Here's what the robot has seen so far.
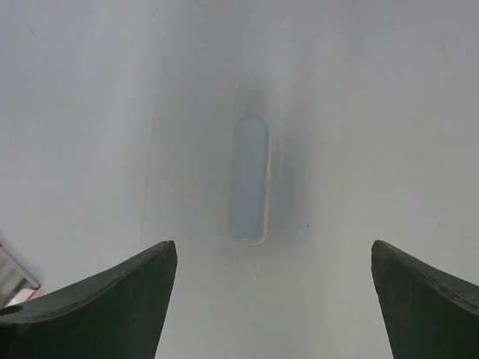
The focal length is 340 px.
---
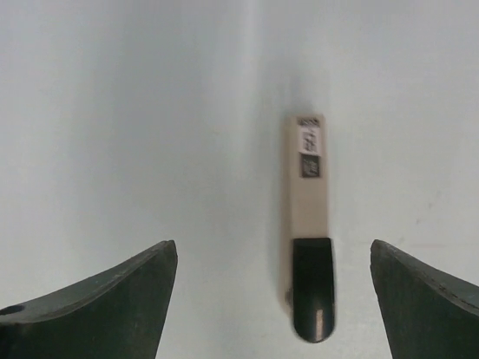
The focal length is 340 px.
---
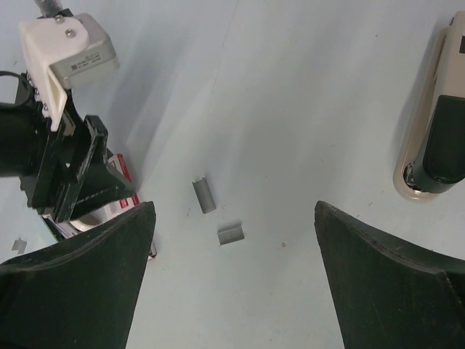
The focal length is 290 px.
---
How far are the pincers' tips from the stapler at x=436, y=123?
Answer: 15.5 cm.
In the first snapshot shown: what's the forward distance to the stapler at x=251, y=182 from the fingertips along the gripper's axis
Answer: 13.7 cm.
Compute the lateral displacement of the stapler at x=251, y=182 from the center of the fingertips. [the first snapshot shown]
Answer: 2.0 cm to the left.
